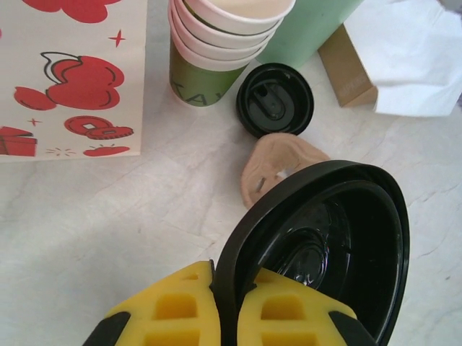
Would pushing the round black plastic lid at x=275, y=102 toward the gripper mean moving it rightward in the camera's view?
No
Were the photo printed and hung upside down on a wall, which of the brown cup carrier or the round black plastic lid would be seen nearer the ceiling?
The brown cup carrier
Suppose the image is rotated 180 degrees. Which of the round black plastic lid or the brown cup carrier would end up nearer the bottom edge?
The round black plastic lid
